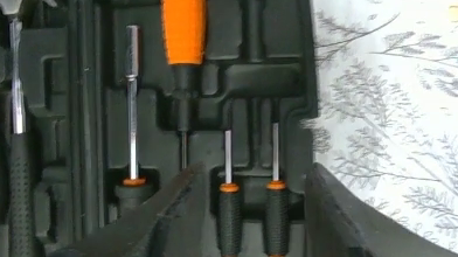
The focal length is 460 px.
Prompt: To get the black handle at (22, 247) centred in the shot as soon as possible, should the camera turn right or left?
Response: left

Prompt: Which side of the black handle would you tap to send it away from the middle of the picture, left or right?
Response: right

